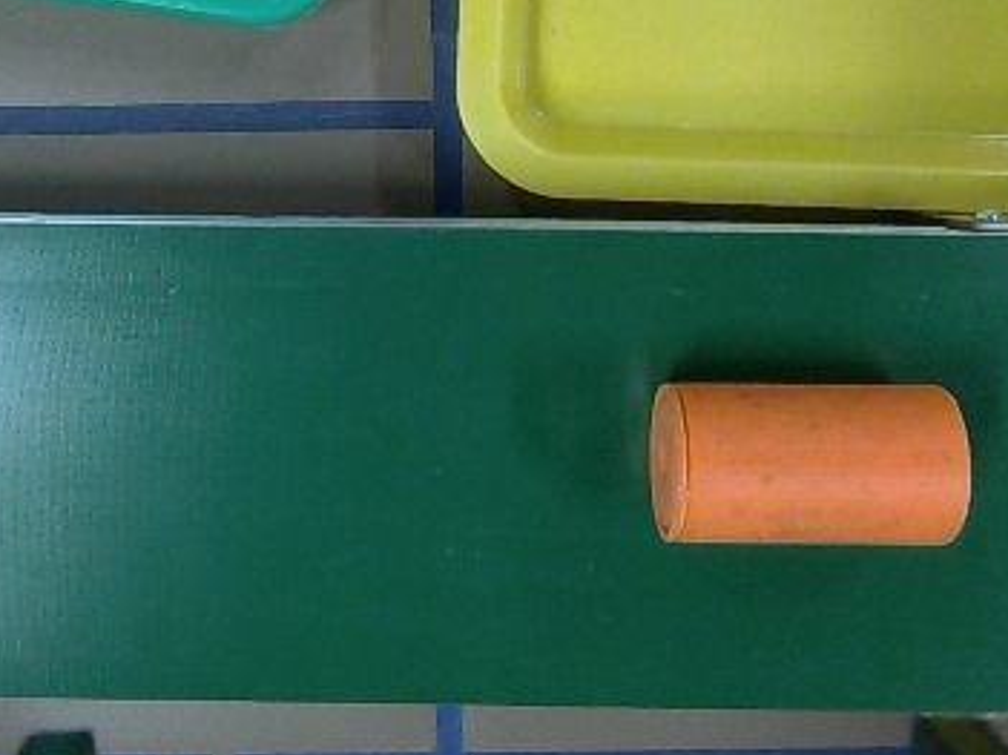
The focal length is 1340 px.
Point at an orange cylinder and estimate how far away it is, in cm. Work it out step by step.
Pixel: (756, 460)
Edge pixels: (650, 465), (969, 465)
Size in pixels = 969 - 650 = 319 px
Physical size: about 8.7 cm
Distance from the camera = focal length * physical size / size in pixels = 1340 * 8.7 / 319 = 36.5 cm
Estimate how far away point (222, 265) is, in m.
0.395
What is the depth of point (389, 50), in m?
0.456
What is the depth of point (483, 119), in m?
0.428
